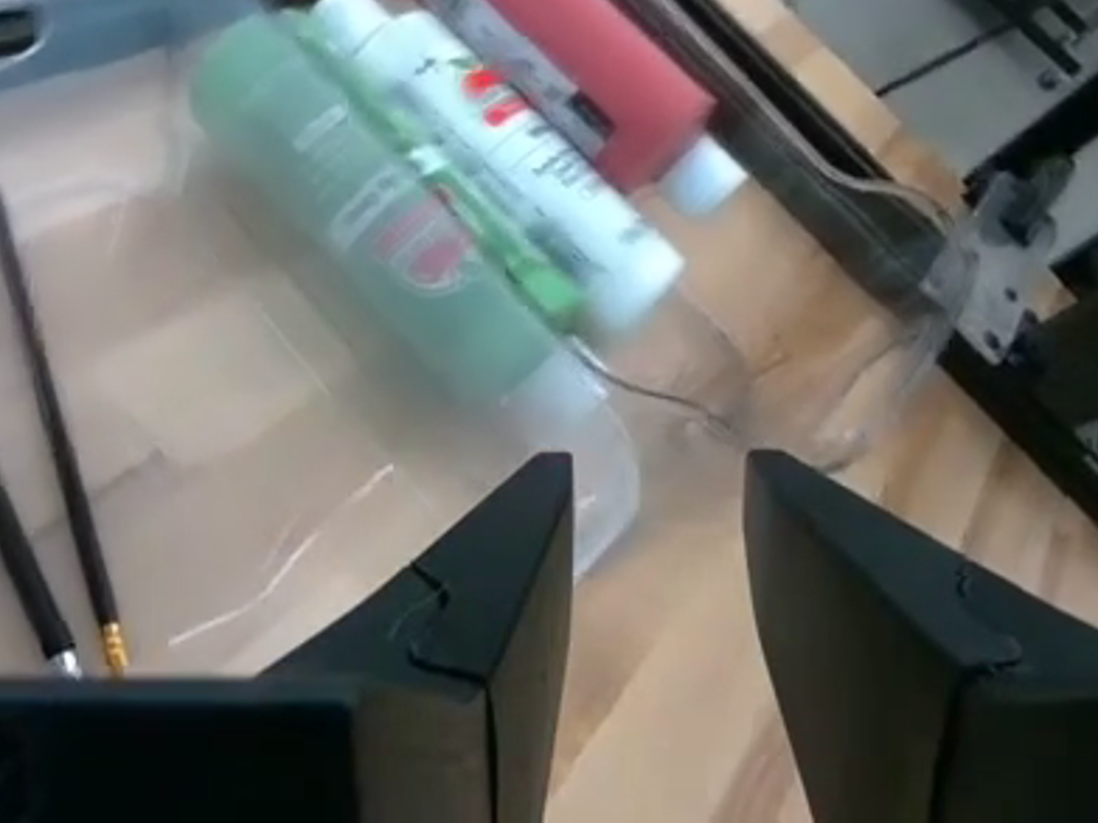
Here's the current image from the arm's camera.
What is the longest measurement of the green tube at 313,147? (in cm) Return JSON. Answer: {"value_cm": 14.1}
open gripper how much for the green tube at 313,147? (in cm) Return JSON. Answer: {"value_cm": 3.6}
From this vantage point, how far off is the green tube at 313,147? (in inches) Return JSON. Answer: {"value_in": 10.9}
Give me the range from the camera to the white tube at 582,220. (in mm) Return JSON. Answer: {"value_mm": 311}
